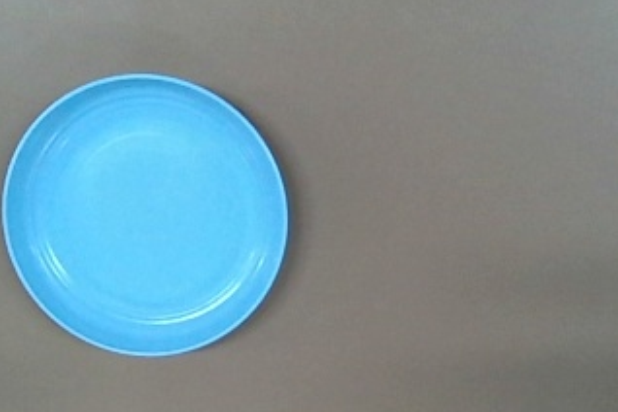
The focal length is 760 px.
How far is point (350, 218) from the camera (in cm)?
54.7
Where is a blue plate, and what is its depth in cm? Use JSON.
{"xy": [144, 193], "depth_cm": 54.2}
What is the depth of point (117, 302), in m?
0.557
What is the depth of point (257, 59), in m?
0.526
